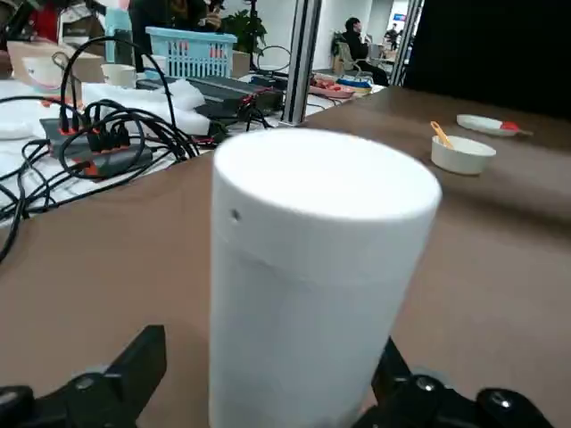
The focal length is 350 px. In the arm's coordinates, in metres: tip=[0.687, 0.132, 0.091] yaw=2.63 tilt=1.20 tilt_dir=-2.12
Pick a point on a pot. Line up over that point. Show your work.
Pot: at (312, 267)
Going straight down, the gripper lands: below the picture
Gap right in the picture ≈ 0.007 m
Gap up in the picture ≈ -0.053 m (measured parallel to the ground, though from here the point appears above the landing spot)
Picture right, in the arm's axes = (cos(yaw), sin(yaw)) = (cos(2.63), sin(2.63)) = (-0.872, 0.490)
Picture up, in the arm's axes = (-sin(yaw), cos(yaw)) = (-0.490, -0.872)
Move = gap right × picture right + gap up × picture up = 0.007 × (-0.872, 0.490) + (-0.053) × (-0.490, -0.872) = (0.020, 0.050) m
New position = tip + move = (0.687, 0.132) + (0.020, 0.050) = (0.707, 0.182) m
Length of the move = √(0.020² + 0.050²) = 0.054 m
Lined up already (within 0.02 m)? 0.054 ≥ 0.02, so no
